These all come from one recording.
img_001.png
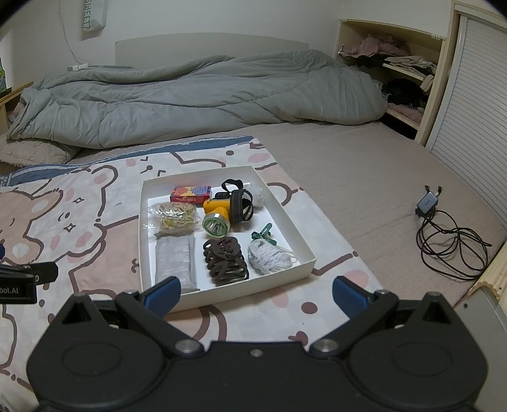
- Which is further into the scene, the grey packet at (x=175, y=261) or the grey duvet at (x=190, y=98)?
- The grey duvet is further away.
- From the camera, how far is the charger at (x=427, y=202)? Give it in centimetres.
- Roughly 57.7 centimetres from the viewpoint.
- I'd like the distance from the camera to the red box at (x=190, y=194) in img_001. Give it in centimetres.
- 50.6 centimetres or so.
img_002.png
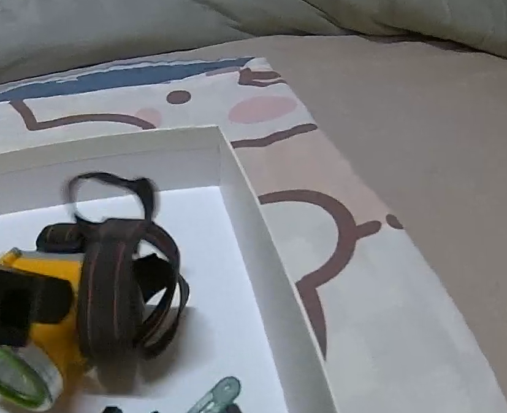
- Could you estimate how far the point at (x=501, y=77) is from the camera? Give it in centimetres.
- 66.4 centimetres.
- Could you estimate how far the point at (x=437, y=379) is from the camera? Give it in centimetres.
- Approximately 20.2 centimetres.
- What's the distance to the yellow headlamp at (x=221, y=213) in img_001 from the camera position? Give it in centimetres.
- 44.1 centimetres or so.
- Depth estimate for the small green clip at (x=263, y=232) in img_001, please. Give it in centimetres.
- It's 44.6 centimetres away.
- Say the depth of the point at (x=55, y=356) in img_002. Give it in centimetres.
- 16.7 centimetres or so.
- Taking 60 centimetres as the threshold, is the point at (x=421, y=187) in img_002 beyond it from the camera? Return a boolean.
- false
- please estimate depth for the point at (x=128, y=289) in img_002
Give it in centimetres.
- Roughly 18.1 centimetres.
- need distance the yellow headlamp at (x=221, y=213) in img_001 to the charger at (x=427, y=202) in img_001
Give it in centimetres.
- 59.4 centimetres or so.
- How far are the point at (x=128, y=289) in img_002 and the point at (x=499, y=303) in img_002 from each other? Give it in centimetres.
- Just about 24.6 centimetres.
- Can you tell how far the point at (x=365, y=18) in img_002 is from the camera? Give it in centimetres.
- 71.2 centimetres or so.
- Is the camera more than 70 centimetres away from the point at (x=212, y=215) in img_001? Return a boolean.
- false
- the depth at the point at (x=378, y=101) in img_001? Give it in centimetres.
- That's 105.4 centimetres.
